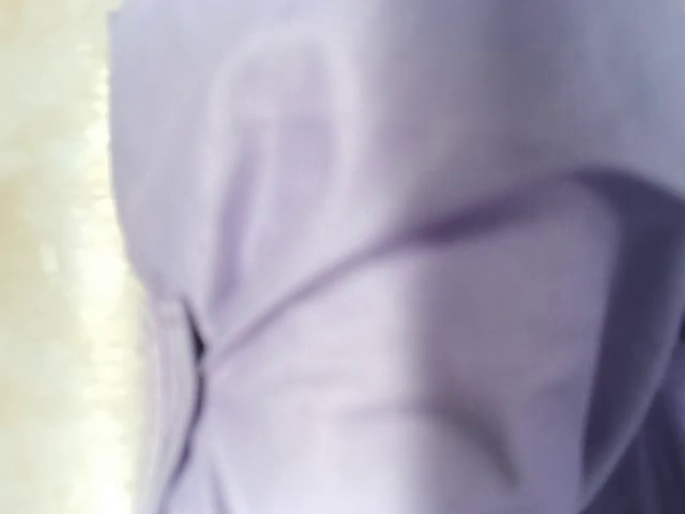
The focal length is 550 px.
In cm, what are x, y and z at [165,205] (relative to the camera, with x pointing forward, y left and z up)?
(10.7, 3.5, 1.1)

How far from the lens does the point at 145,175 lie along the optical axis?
10.9cm

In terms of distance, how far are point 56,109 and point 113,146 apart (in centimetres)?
2.0

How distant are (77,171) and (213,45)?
0.043m

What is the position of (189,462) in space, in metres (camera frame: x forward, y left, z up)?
(0.102, 0.029, -0.040)

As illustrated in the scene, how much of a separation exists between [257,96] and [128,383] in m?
0.066

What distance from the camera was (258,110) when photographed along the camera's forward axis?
0.103m

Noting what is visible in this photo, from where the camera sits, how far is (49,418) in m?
0.113

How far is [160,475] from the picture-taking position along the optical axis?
0.105 metres

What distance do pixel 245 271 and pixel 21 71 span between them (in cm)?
7.9

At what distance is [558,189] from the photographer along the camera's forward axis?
0.334 ft

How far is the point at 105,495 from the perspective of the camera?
11.2 centimetres

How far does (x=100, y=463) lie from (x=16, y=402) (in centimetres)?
2.5

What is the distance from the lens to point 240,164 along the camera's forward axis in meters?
0.103

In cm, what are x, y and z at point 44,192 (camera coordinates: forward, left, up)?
(11.7, 6.8, 1.5)

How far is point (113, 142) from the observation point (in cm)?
11.4

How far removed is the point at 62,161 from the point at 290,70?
58mm

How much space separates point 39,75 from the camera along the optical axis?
11.9 cm
